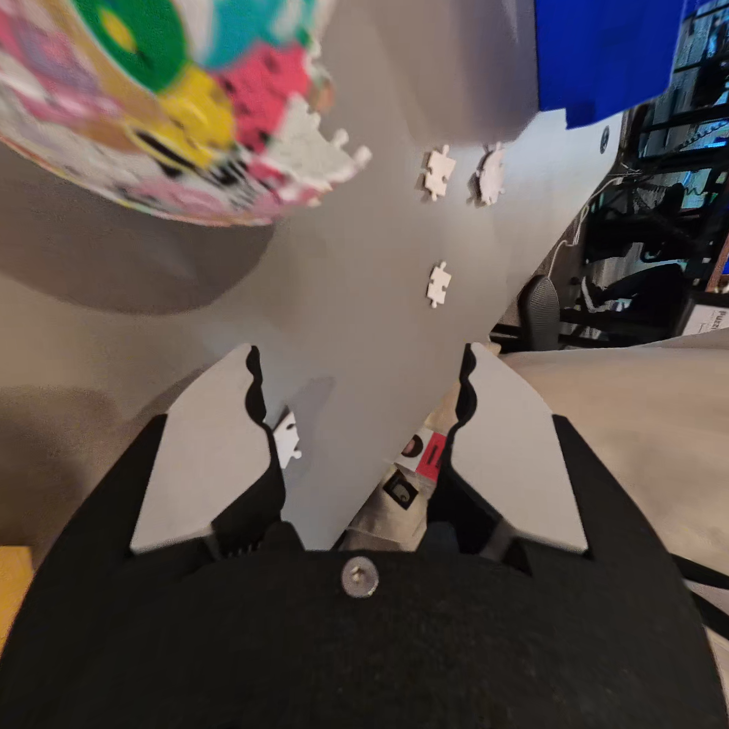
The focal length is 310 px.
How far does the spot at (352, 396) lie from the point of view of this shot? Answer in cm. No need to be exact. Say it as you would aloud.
Twenty-four centimetres
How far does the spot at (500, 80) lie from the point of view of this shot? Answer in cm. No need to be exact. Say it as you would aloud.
Twenty-six centimetres
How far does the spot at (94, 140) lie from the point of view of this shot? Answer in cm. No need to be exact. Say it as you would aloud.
Five centimetres
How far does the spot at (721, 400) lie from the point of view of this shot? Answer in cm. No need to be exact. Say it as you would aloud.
Twenty-eight centimetres
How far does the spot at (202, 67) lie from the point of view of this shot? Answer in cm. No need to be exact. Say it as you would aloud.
Four centimetres
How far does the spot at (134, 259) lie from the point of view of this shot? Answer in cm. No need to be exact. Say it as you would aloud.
Thirteen centimetres
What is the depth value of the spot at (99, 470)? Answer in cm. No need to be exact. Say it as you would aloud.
Fourteen centimetres
